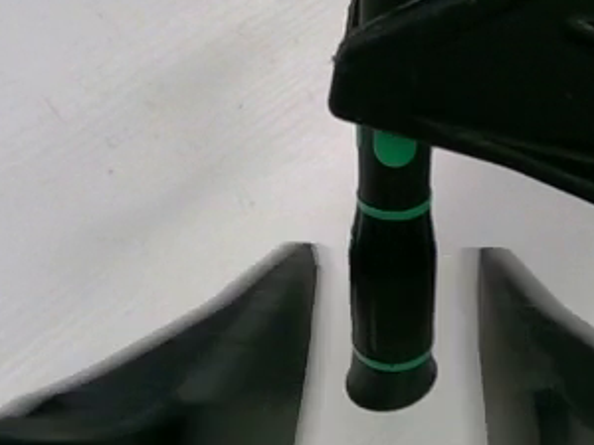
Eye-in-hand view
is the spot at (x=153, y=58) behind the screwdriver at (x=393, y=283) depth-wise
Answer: yes
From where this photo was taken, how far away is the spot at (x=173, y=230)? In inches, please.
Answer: 10.9 in
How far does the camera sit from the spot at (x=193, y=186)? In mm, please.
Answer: 281 mm
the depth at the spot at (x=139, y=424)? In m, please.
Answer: 0.066 m
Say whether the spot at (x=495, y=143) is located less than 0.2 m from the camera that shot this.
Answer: yes
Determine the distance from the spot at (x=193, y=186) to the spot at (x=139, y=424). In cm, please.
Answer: 21.7 cm
